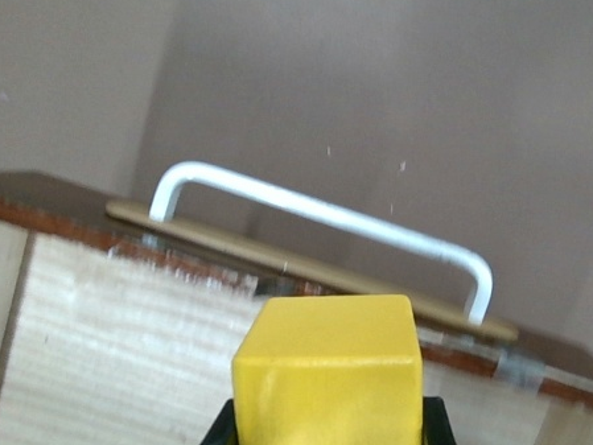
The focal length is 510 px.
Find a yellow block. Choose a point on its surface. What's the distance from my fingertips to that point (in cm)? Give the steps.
Where the fingertips would meet: at (334, 421), depth ≈ 16.4 cm
Yellow block: at (328, 369), depth ≈ 13.4 cm
Forward = object depth - fingertip depth = 13.4 - 16.4 = -3.0 cm
Right of the fingertips ≈ 0.0 cm
Down from the fingertips ≈ -2.5 cm
Straight-line distance = √(forward² + right² + down²) = √((-3.0)² + 0.0² + (-2.5)²) = 3.9 cm
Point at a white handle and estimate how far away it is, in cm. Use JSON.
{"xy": [184, 173], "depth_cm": 23.3}
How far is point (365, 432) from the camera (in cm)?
13.8
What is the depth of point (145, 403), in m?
0.28
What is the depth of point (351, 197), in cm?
38.6
